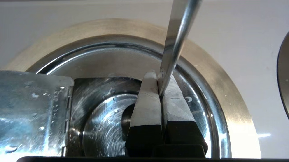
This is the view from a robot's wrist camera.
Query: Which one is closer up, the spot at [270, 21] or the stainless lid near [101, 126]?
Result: the stainless lid near [101, 126]
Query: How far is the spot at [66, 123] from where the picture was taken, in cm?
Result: 15 cm
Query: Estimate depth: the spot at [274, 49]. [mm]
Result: 209 mm
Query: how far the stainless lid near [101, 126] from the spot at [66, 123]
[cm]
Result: 4 cm
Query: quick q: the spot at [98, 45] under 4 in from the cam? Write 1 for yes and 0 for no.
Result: 0
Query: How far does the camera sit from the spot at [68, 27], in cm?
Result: 19 cm
